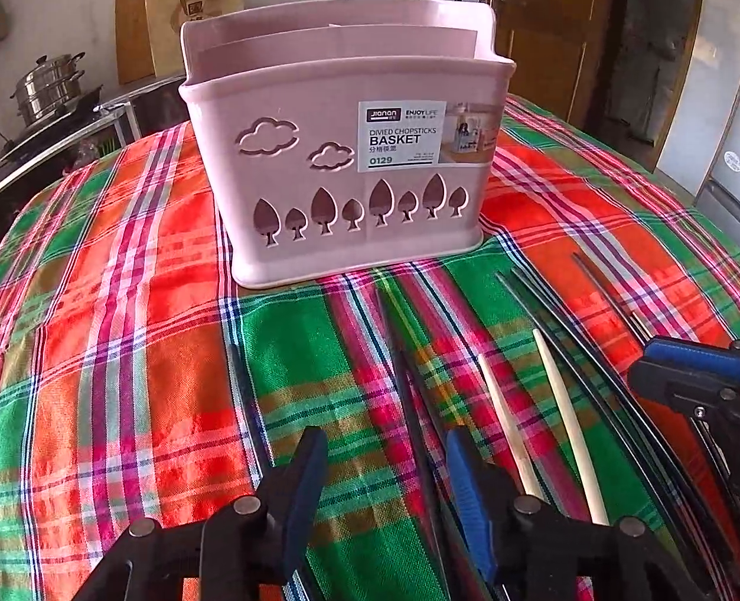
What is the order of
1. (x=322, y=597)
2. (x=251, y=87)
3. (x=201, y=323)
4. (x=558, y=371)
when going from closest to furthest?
(x=322, y=597) → (x=251, y=87) → (x=558, y=371) → (x=201, y=323)

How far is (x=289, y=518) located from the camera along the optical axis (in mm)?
67

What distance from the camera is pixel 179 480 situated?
0.115 m

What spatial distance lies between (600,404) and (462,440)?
82mm

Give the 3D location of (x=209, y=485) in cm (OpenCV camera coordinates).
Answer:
(-6.2, 6.8, 11.5)

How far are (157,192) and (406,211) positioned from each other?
22.9cm

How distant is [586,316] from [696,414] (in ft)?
0.280

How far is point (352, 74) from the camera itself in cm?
12.2

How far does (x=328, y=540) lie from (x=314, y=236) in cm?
13.7

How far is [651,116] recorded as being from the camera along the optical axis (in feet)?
8.385

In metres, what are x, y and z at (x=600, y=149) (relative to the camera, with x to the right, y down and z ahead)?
(0.270, -0.191, 0.345)

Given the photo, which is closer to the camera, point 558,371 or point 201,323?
point 558,371

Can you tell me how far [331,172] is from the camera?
0.510ft

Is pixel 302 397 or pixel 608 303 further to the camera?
pixel 608 303

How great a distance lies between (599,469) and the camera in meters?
0.114

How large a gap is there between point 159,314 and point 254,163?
0.307 feet

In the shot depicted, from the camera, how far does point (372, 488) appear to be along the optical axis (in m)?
0.116

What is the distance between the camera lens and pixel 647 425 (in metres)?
0.124

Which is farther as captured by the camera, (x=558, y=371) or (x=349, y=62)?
(x=558, y=371)

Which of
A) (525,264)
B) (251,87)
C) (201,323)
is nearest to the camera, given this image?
(251,87)

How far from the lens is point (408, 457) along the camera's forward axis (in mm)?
124

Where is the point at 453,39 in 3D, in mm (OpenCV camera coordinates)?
(41, -140, 153)

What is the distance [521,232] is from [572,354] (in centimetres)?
9.1
